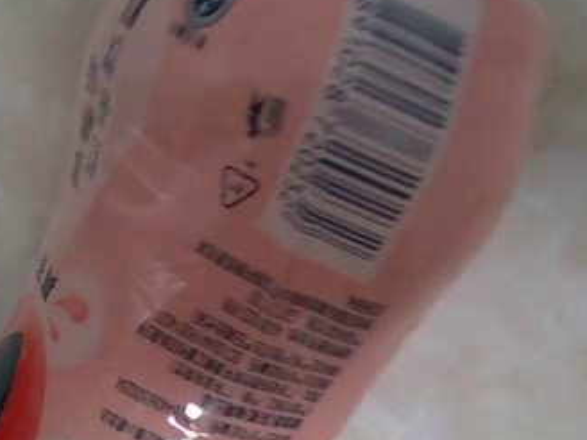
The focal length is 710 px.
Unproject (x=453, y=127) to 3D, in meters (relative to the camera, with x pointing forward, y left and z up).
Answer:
(0.089, -0.020, 0.011)

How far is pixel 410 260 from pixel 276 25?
33 millimetres

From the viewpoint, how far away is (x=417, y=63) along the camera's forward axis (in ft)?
0.284

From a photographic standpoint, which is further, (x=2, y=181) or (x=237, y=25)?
(x=2, y=181)

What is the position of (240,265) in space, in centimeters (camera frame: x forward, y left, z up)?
(9.0, 0.7, -0.6)

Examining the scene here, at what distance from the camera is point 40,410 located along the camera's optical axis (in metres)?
0.099

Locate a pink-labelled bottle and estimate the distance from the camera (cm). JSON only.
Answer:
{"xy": [262, 258], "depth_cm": 8.9}

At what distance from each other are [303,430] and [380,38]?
5.7 centimetres

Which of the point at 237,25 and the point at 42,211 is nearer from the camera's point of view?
the point at 237,25

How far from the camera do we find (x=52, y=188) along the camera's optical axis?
6.02 inches

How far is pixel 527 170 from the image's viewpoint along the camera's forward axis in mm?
153

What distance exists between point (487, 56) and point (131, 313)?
0.056 meters

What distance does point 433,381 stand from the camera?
161mm

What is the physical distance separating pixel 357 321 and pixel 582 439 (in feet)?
0.324

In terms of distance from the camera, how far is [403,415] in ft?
0.534

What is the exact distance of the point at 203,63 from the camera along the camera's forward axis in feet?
0.285

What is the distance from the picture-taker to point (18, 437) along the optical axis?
0.328ft

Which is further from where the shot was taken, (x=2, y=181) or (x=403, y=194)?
(x=2, y=181)
